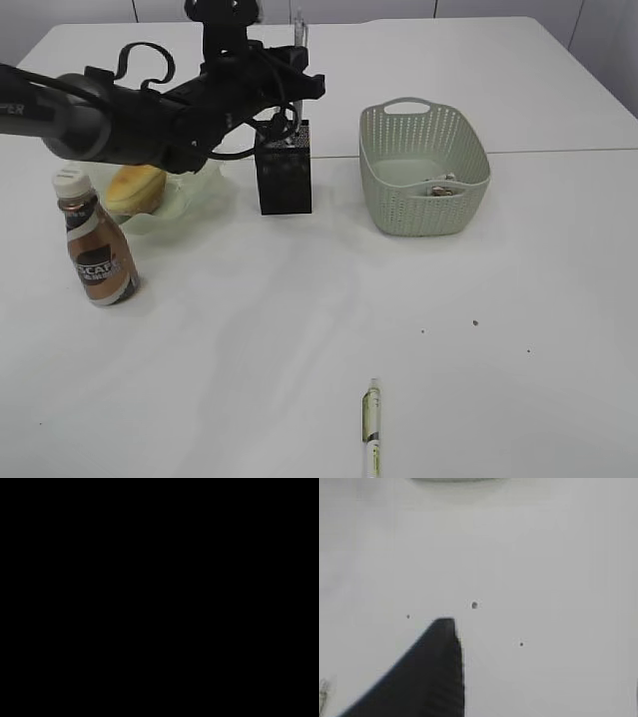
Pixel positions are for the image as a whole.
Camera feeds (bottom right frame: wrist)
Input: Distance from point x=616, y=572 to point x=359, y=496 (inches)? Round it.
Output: 11 in
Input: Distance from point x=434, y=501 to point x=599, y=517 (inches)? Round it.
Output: 7 in
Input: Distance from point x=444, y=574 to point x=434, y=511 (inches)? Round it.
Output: 3 in
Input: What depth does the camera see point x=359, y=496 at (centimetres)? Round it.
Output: 63 cm
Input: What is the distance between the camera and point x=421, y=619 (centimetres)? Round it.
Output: 56 cm
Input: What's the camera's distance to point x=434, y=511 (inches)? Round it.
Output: 24 in
